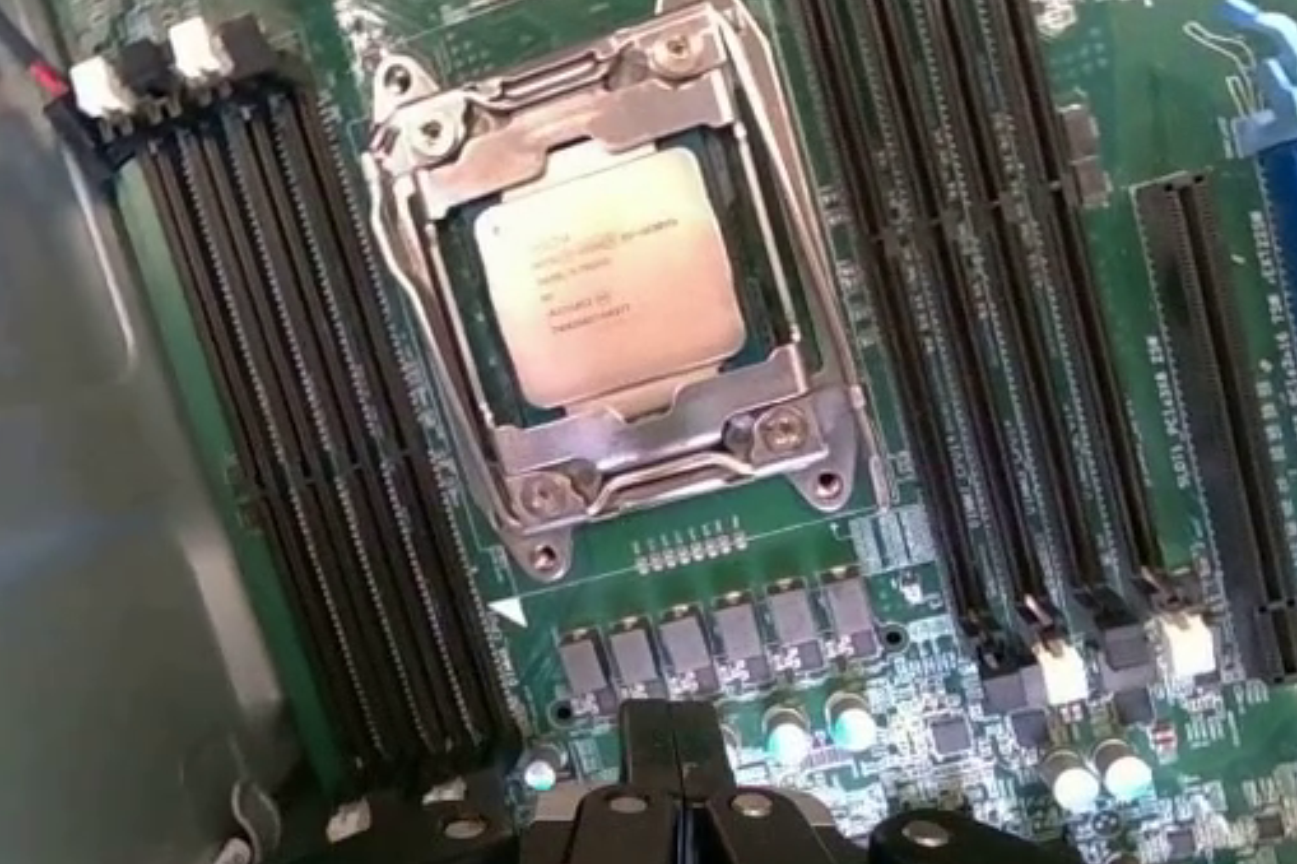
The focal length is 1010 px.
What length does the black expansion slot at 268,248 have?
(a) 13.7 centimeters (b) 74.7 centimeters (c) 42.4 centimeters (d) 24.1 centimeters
(a) 13.7 centimeters
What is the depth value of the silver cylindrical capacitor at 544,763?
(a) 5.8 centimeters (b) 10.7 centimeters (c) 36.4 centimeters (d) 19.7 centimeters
(d) 19.7 centimeters
